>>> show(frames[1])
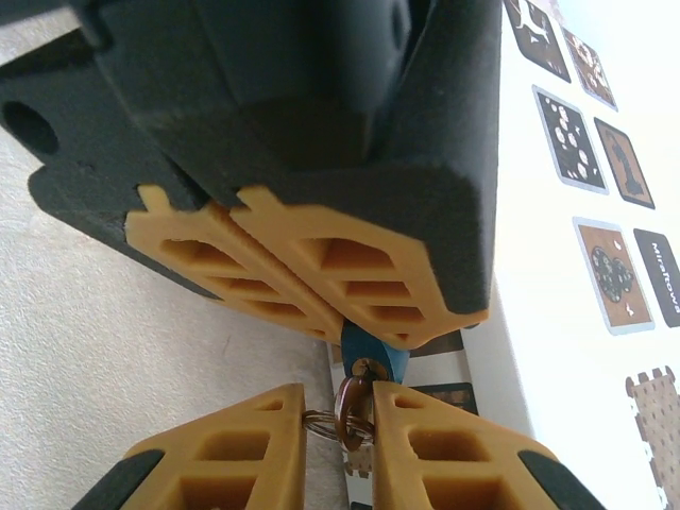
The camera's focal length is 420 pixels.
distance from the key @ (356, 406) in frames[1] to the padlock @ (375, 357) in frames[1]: 0.011 meters
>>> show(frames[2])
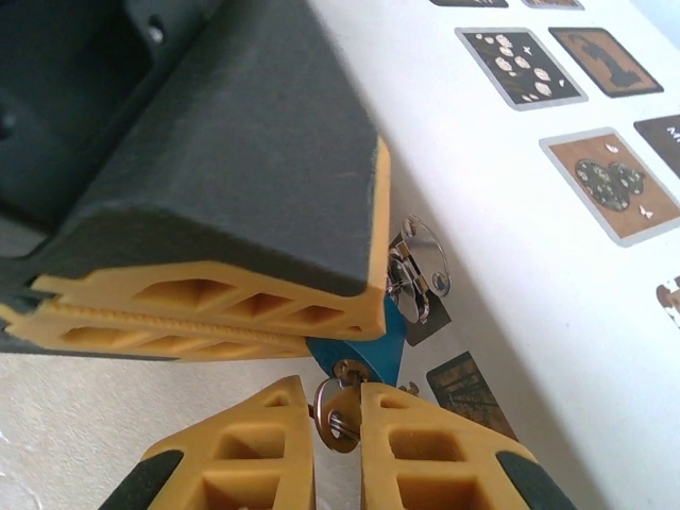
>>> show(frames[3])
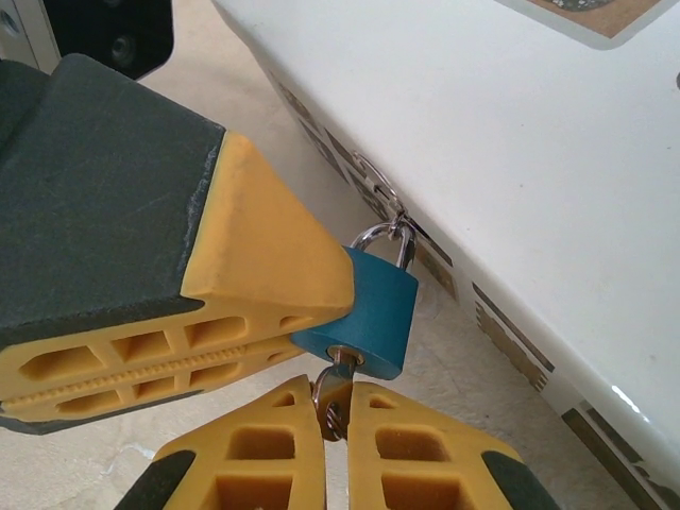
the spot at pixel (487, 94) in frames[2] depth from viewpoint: 0.135 meters
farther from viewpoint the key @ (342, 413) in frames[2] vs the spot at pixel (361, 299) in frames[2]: The key @ (342, 413) in frames[2]
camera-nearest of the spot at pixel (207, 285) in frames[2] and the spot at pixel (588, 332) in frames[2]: The spot at pixel (207, 285) in frames[2]
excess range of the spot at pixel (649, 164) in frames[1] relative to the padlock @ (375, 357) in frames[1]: 0.116 meters
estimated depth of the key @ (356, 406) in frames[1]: 0.089 meters
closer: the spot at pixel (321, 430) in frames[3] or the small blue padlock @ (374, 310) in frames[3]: The spot at pixel (321, 430) in frames[3]
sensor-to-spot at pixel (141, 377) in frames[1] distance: 0.131 meters
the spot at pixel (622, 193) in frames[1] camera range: 0.173 meters
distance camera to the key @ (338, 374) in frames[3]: 0.090 meters
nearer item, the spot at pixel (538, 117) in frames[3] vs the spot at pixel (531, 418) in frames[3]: The spot at pixel (538, 117) in frames[3]
